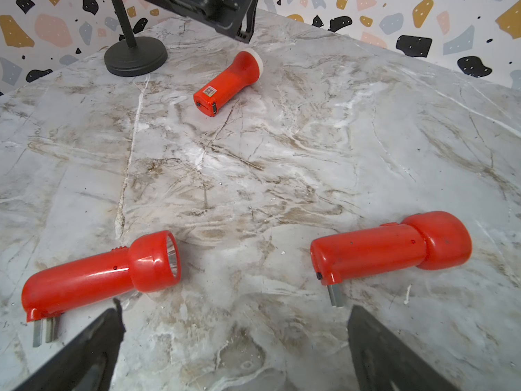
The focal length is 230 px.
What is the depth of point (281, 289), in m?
0.21
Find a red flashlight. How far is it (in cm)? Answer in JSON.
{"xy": [243, 73], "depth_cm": 35.3}
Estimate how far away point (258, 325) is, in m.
0.20
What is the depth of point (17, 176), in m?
0.30
